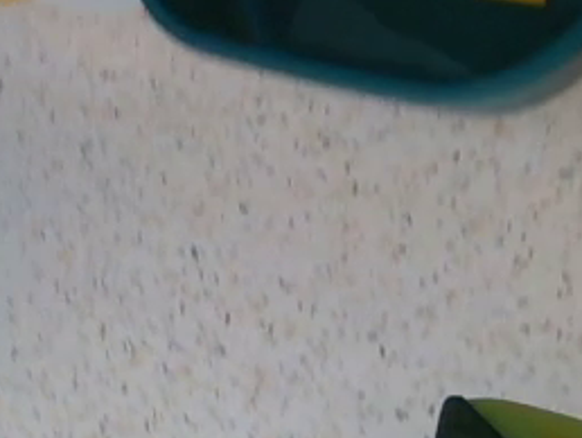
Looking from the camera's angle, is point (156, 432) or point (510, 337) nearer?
point (510, 337)

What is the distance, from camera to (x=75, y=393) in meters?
0.362

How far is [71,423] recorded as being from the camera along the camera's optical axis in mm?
361

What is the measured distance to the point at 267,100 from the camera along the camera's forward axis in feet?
1.135

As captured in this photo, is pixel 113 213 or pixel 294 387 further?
pixel 113 213

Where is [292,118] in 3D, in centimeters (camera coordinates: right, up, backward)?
(0.0, 3.9, -34.0)

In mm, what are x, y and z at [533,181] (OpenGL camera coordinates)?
(78, 13, -303)

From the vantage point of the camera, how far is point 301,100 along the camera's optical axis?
340 mm

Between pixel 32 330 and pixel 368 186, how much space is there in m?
0.158

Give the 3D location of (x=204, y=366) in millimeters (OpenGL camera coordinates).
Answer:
(-33, -55, -341)

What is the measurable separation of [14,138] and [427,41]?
0.192 meters

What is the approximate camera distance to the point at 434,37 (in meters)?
0.319

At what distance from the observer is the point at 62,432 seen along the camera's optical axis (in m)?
0.362

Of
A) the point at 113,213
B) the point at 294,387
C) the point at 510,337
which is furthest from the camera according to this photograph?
the point at 113,213

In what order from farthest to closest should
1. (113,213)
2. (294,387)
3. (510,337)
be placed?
(113,213), (294,387), (510,337)

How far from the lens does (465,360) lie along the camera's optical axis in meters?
0.305

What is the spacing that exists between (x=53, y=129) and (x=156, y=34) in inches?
2.55

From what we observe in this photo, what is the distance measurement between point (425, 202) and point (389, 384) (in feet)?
0.206

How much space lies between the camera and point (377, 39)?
32.7 centimetres

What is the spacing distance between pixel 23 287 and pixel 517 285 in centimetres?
20.4

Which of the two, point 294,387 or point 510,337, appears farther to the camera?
point 294,387

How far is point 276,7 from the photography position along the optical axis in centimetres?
34.6

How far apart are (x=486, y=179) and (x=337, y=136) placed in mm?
55
